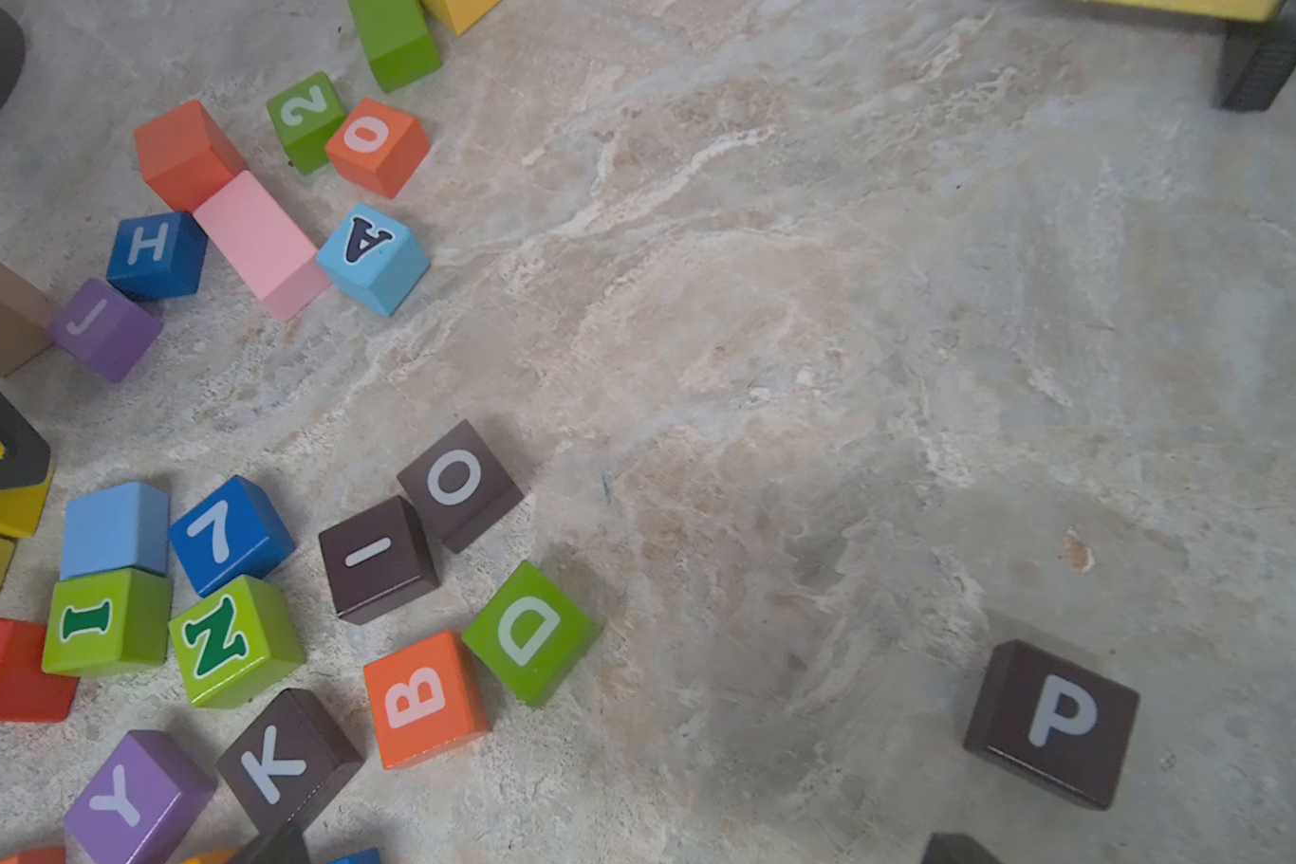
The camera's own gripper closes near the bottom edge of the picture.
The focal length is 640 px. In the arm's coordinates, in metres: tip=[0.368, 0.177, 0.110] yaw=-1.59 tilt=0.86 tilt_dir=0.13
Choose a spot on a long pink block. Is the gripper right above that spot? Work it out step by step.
Long pink block: pixel (260, 244)
Going straight down, the gripper lands at: (670, 822)
Offset right in the picture ≈ -0.160 m
Offset up in the picture ≈ 0.197 m
Picture right, in the arm's axes = (cos(yaw), sin(yaw)) = (cos(-1.59), sin(-1.59)) = (-0.019, -1.000)
Picture up, in the arm's axes = (-sin(yaw), cos(yaw)) = (1.000, -0.019)
Move = offset right × picture right + offset up × picture up = -0.160 × (-0.019, -1.000) + 0.197 × (1.000, -0.019) = (0.200, 0.156) m
New position = tip + move = (0.368, 0.177) + (0.200, 0.156) = (0.568, 0.333) m
Distance to move = √(0.200² + 0.156²) = 0.254 m
Lined up (within 0.02 m)? 0.254 ≥ 0.02, so no
